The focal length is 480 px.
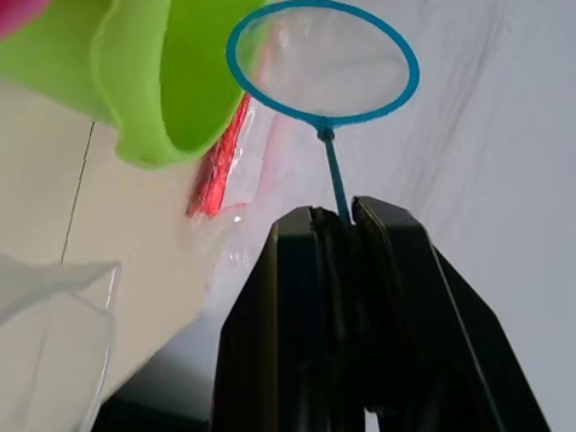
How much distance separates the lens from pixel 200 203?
0.516 metres

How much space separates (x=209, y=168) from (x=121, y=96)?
1.062 feet

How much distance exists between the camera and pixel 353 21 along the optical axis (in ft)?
0.659

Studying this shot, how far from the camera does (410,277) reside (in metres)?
0.065

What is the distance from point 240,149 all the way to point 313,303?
18.97 inches

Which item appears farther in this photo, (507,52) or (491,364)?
(507,52)

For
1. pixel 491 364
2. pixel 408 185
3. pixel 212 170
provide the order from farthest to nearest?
pixel 408 185 → pixel 212 170 → pixel 491 364

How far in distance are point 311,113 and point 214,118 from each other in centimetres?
7.8

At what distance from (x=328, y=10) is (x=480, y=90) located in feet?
1.698

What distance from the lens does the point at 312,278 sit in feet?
0.221

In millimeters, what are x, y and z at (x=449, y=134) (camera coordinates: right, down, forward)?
(226, -115, 667)

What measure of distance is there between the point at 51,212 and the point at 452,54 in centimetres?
55.9

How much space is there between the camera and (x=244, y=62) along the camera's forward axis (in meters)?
0.176

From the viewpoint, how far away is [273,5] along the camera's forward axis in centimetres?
19.2

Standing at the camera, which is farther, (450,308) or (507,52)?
(507,52)

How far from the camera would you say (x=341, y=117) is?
179mm

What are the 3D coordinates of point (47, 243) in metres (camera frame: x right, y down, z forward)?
(-0.158, 0.018, 0.309)

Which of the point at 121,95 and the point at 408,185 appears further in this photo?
the point at 408,185

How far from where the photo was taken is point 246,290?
0.070 meters

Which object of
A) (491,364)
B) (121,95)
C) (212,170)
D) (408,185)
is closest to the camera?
(491,364)

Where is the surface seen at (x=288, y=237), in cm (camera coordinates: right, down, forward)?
(0.0, 0.3, 7.4)

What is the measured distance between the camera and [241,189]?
59.3 cm

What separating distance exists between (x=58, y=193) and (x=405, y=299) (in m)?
0.294
